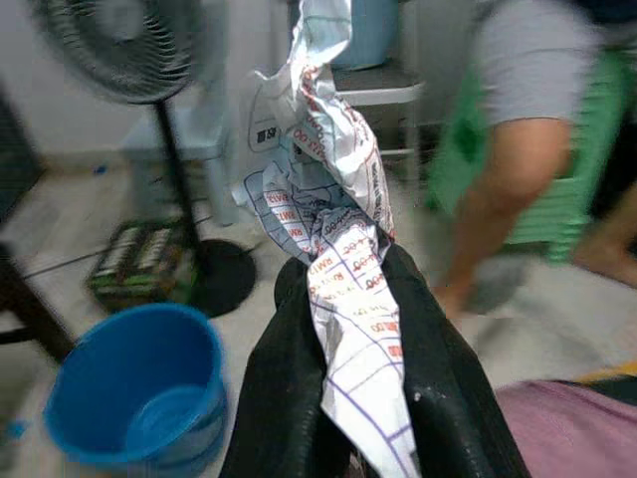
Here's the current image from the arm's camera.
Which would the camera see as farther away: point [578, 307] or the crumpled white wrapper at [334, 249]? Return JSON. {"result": "point [578, 307]"}
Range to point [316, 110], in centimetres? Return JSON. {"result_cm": 6.7}
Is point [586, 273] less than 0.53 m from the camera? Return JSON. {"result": false}
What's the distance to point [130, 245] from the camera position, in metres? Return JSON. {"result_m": 1.002}
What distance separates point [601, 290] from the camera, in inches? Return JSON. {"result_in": 40.1}
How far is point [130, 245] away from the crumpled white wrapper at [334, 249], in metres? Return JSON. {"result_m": 1.042}
